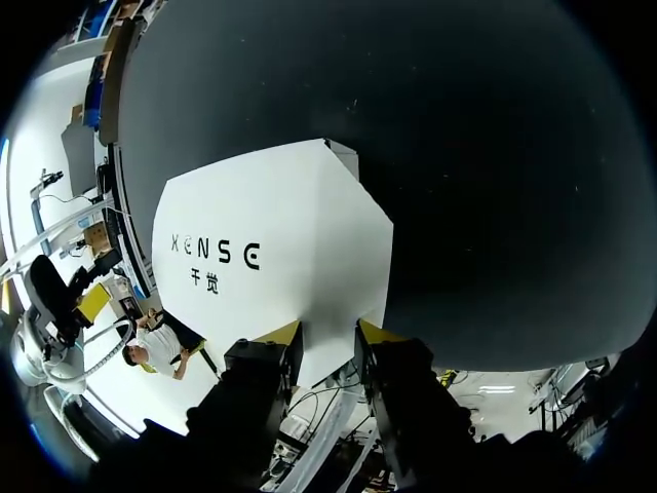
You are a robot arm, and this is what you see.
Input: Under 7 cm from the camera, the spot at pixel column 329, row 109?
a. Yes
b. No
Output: b
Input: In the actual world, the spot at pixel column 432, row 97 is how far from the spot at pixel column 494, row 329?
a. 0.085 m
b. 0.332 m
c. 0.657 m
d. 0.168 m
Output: d
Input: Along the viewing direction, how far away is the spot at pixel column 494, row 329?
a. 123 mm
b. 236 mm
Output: a
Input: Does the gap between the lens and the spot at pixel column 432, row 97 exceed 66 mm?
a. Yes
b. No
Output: a
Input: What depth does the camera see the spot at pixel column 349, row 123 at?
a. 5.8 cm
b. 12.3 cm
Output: b
